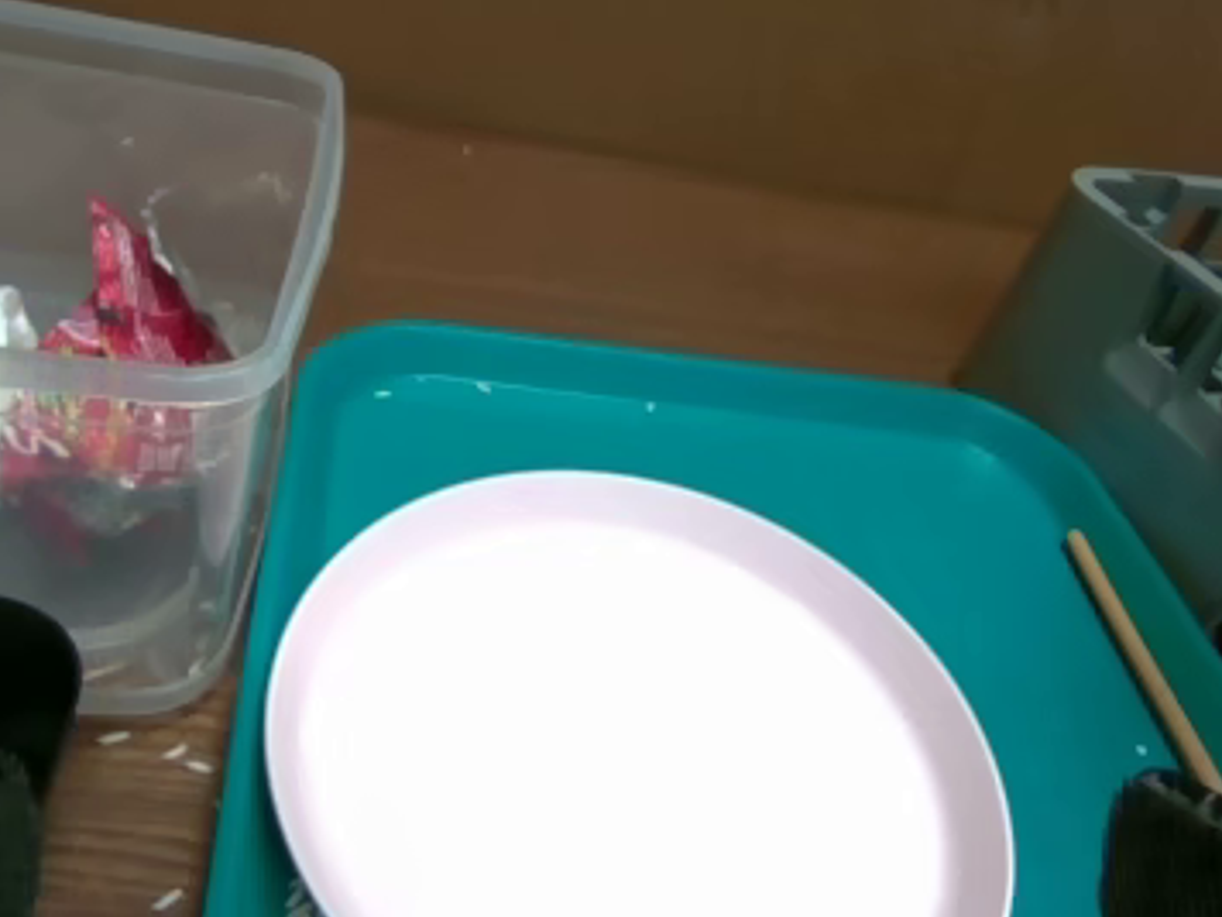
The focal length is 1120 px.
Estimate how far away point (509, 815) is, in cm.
26.8
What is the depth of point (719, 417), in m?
0.43
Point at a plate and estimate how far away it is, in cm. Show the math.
Position in the image: (636, 777)
Opposite edges: (269, 752), (990, 752)
Size in the image = 990 - 269 = 721 px
Actual size ≈ 18.4 cm
Depth = focal length * actual size / size in the image = 1120 * 18.4 / 721 = 28.6 cm
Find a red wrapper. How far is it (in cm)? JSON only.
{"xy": [97, 451], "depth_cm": 22.8}
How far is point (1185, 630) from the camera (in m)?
0.37
